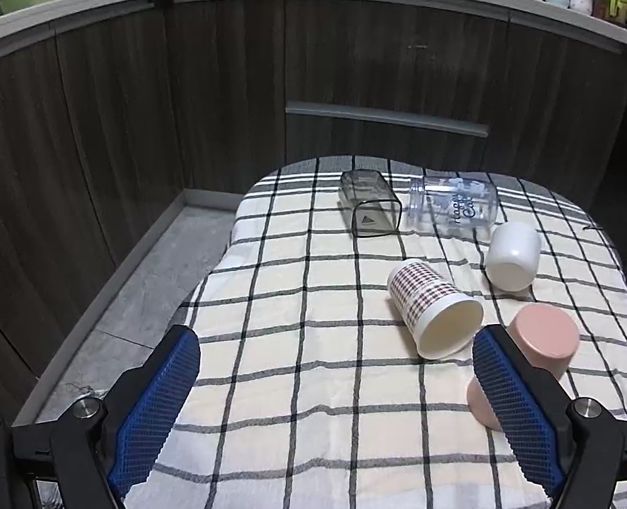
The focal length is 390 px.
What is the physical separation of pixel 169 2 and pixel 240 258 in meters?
0.92

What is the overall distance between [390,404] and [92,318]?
89.2cm

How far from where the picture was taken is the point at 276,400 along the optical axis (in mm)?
324

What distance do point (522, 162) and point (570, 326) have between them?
2.998 feet

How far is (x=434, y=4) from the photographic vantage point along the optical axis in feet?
2.56

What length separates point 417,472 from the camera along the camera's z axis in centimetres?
26.8

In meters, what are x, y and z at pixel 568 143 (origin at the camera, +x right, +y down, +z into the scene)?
(0.743, -0.315, 0.915)

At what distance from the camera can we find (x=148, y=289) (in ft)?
3.55

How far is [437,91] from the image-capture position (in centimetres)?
93.2

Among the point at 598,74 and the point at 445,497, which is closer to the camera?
the point at 445,497

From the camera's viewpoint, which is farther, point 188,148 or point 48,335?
point 188,148

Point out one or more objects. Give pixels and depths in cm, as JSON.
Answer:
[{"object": "checked cloth", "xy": [315, 427], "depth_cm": 30.4}]

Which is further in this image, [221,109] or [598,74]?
[221,109]

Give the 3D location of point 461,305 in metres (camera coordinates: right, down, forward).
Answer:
(0.132, 0.047, 0.326)

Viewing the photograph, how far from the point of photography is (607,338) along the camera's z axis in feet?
1.16

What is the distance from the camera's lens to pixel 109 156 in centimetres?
88.1

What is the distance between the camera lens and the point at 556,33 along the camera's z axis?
2.395 feet

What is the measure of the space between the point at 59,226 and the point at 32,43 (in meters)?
0.41
